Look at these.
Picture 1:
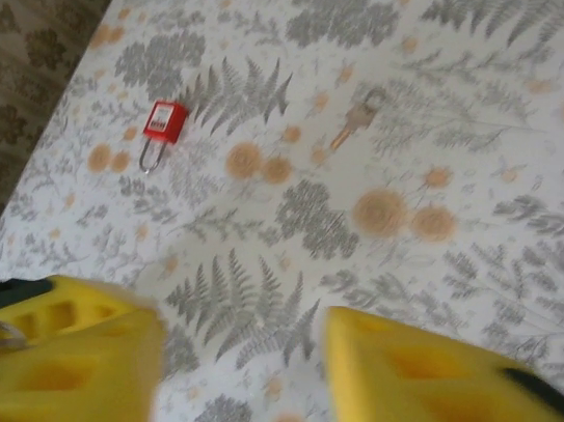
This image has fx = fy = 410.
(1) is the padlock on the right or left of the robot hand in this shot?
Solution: left
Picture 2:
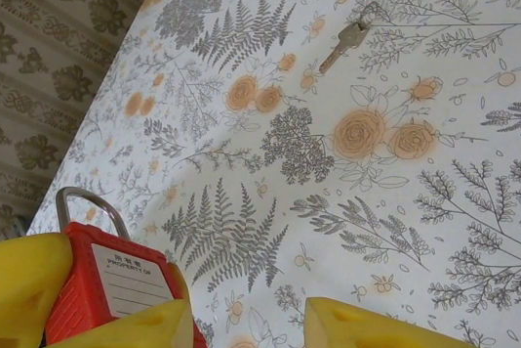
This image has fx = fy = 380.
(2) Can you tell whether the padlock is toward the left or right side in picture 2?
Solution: left
